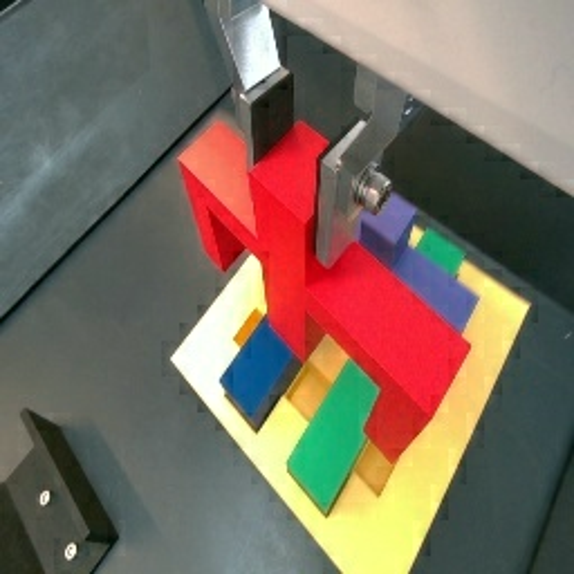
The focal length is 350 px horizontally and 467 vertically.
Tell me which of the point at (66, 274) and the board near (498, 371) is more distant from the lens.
the point at (66, 274)
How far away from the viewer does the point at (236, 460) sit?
33 cm
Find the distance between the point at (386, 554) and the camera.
25 cm
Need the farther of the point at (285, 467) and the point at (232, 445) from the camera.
the point at (232, 445)
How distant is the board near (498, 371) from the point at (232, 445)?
24 cm
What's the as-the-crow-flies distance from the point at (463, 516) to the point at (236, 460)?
20 cm
